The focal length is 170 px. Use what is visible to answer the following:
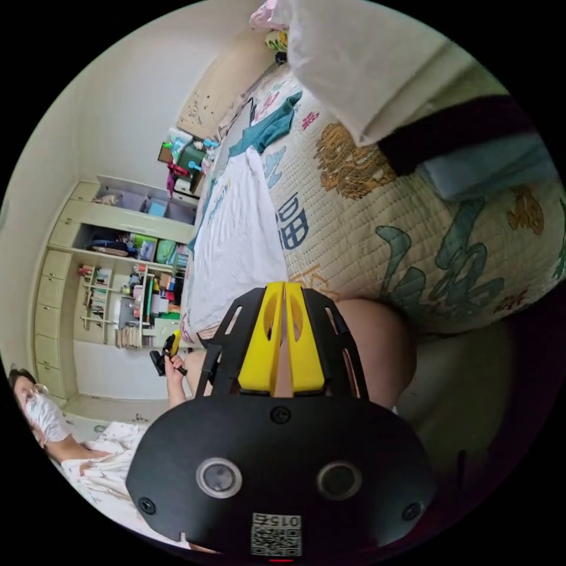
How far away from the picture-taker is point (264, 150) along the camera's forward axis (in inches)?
20.99

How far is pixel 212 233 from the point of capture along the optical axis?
796 millimetres

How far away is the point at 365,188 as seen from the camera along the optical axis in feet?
0.731

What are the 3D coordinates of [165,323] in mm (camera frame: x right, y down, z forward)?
(-2549, 800, 3115)

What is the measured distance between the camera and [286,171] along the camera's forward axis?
39.2 centimetres

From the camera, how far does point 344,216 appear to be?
25.5 cm

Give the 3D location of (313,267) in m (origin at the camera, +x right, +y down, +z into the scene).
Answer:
(0.062, -0.037, 0.307)

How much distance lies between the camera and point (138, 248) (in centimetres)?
311.3

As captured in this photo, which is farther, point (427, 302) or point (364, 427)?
point (427, 302)

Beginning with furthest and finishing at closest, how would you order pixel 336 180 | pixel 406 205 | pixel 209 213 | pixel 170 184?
pixel 170 184
pixel 209 213
pixel 336 180
pixel 406 205

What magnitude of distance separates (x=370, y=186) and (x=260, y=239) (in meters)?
0.286

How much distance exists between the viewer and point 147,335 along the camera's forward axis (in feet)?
9.755

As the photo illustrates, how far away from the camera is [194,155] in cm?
228.7

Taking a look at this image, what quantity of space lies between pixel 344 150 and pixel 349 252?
0.221 m

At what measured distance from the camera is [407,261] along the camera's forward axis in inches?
7.46

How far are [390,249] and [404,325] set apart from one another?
0.402 feet

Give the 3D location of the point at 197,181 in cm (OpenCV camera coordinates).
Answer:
(-158.2, -203.1, 257.1)

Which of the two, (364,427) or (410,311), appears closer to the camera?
(364,427)

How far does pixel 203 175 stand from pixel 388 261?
3323 mm

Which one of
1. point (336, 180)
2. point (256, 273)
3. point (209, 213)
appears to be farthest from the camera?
point (209, 213)

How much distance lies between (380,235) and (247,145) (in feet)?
2.681

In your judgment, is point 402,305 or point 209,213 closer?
point 402,305

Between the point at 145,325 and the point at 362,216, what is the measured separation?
14.201 feet
